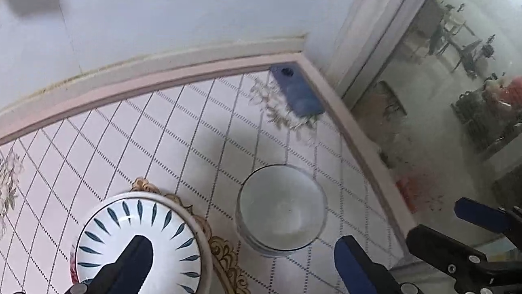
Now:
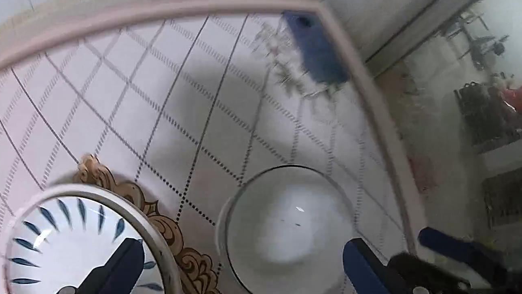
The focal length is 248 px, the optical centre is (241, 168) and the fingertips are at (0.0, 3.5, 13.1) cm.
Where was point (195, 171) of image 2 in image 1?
[217, 185]
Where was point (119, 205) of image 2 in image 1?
[167, 203]
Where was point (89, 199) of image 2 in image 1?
[147, 199]
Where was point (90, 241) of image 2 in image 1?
[144, 232]
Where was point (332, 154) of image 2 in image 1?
[316, 166]
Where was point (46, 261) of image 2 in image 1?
[107, 248]
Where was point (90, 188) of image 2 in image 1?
[146, 194]
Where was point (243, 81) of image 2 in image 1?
[244, 122]
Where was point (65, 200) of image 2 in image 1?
[128, 202]
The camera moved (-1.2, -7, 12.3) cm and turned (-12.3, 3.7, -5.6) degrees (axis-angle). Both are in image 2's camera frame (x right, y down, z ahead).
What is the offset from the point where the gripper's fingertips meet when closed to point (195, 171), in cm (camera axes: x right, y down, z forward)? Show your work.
In image 1: (217, 185)
Lens distortion: small
With the camera's turn undone = (217, 185) rotated by (12.3, -3.7, 5.6) degrees = (201, 128)
Shift in y = 128 − 171 = -43 px
Pixels from centre = 128 − 168 = -40 px
Depth = (focal length × move down − pixels from centre × move ahead) / shift = (248 × (-7) − (-40) × 12.3) / (-43) = (-1736 − (-492)) / (-43) = -1244 / (-43) = 28.9 cm
Right of the camera = (x − centre x) × depth / focal length = (195 − 241) × 28.9 / 248 = -5.4 cm
Down from the camera = (y − centre y) × depth / focal length = (171 − 168) × 28.9 / 248 = 0.3 cm
From the fingertips = (right, down, depth) − fingertips = (-5.4, 0.3, 28.9) − (0.0, 3.5, 13.1) = (-5.4, -3.2, 15.8) cm
Between the fingers? no
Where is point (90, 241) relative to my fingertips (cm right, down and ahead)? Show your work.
In image 1: (144, 232)
Lens distortion: too large to triangulate
Depth ≈ 20.4 cm
Right of the camera ≈ -14.9 cm
Down from the camera ≈ 7.2 cm
From the fingertips = (right, down, depth) − fingertips = (-14.9, 7.2, 20.4) − (0.0, 3.5, 13.1) = (-14.9, 3.7, 7.3) cm
Between the fingers? no
